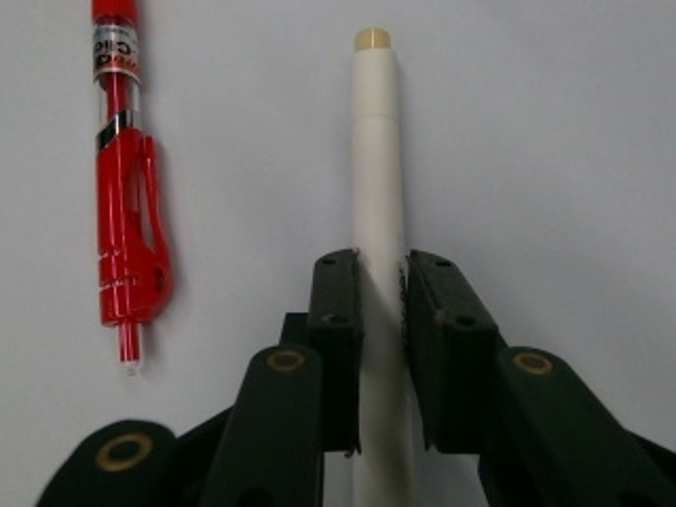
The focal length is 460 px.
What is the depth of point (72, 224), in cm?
12.3
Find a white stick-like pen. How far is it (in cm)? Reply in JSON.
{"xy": [383, 463], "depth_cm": 8.3}
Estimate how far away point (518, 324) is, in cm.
11.5
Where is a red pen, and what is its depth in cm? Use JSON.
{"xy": [136, 263], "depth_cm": 11.1}
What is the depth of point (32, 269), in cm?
12.0
